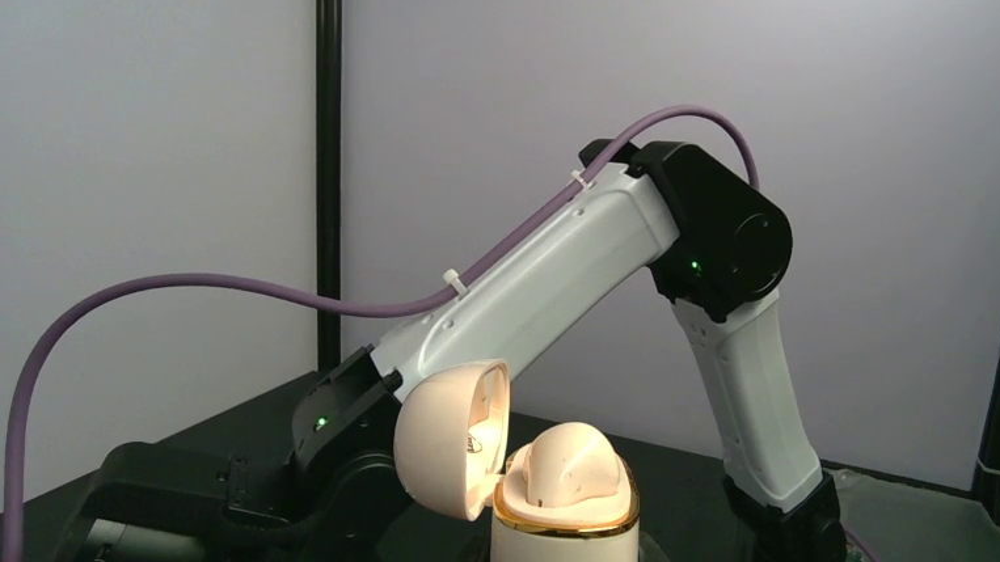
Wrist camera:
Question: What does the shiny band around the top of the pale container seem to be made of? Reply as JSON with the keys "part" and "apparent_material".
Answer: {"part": "shiny band", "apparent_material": "metal or metallic-finished plastic"}

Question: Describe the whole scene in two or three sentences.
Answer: A white and black robot arm with a purple cable running along it bends over a dark surface. In front of it stands a cream-white container with a gold-coloured rim and a rounded, hinged top that is flipped open. Plain pale walls and a black vertical post form the background.

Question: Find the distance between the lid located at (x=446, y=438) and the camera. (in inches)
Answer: ~9.6 inches

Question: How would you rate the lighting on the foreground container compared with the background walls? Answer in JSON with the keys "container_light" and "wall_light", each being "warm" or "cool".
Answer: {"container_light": "warm", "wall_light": "cool"}

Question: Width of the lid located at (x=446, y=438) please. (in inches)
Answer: ~2.1 inches

